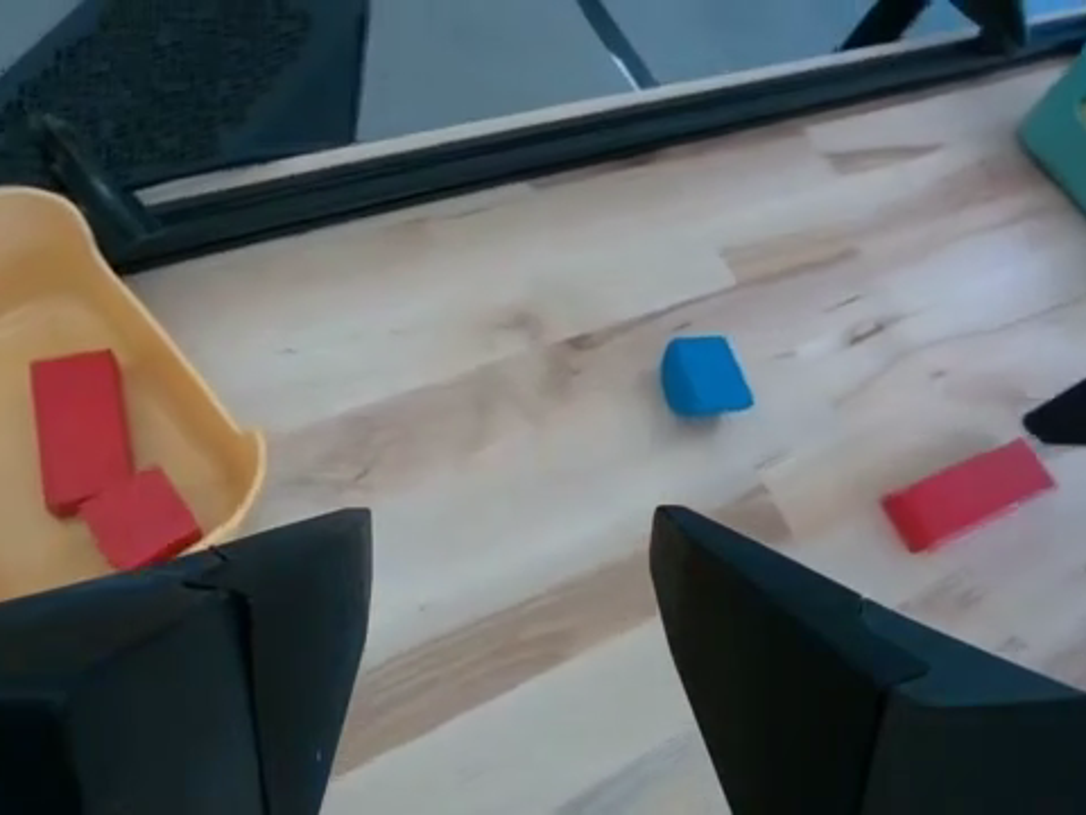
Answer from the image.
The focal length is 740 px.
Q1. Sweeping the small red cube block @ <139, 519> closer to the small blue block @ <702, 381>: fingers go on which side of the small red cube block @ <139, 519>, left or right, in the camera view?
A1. left

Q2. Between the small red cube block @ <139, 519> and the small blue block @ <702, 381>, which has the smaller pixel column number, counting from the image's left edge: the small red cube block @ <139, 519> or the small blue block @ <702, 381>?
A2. the small red cube block

